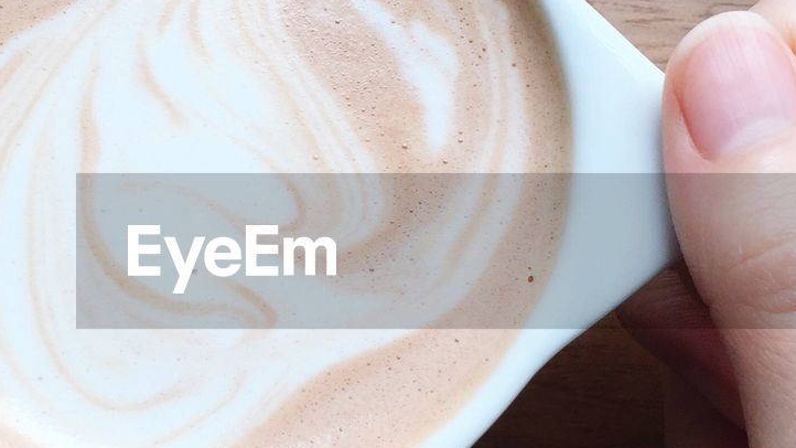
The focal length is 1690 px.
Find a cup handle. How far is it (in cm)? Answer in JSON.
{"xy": [610, 183], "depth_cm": 19.8}
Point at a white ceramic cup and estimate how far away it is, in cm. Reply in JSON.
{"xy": [579, 38], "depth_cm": 19.9}
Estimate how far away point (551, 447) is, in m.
0.231
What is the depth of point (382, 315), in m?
0.204
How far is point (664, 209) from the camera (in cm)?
19.7
